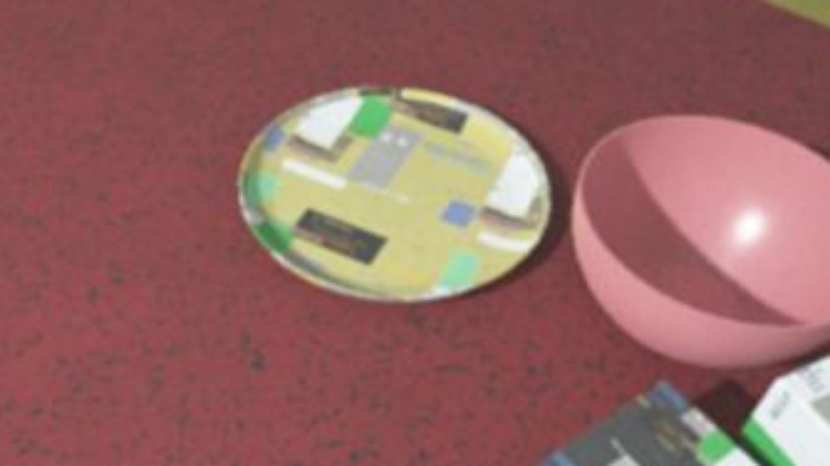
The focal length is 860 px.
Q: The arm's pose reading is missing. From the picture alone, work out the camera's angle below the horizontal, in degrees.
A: 45
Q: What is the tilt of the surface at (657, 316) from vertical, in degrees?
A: 8
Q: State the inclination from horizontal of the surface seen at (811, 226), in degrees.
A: 69
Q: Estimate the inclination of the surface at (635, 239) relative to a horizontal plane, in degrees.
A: 45
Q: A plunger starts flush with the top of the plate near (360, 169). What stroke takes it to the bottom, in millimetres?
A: 11
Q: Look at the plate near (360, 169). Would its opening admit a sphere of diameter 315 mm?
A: No
